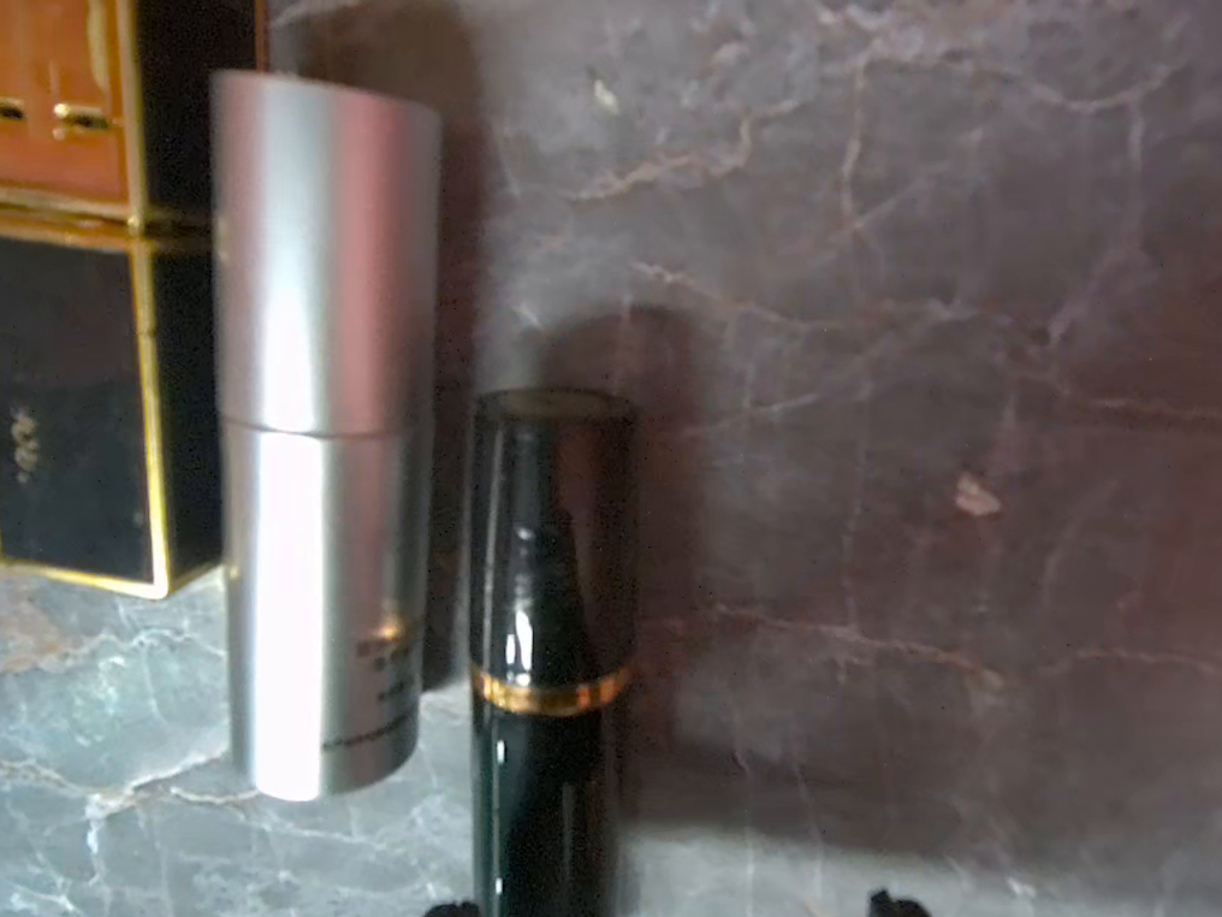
Prompt: How long do you think the silver tube is?
(a) 0.076 m
(b) 0.038 m
Response: (a) 0.076 m

